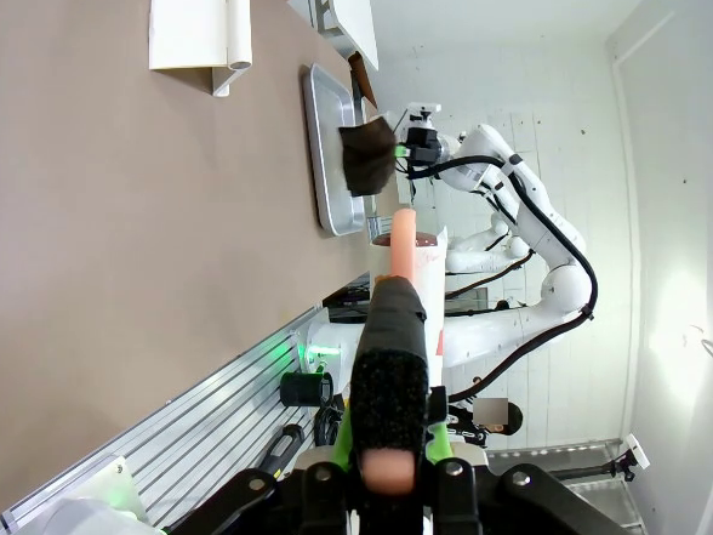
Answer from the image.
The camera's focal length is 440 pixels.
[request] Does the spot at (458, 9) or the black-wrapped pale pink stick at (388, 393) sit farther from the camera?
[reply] spot at (458, 9)
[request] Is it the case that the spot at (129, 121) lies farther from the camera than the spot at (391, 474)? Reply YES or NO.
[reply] YES.
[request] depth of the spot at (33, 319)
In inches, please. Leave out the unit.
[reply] 10.1
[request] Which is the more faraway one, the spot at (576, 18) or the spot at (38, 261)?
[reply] spot at (576, 18)
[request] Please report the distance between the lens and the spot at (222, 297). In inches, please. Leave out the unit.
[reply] 20.2
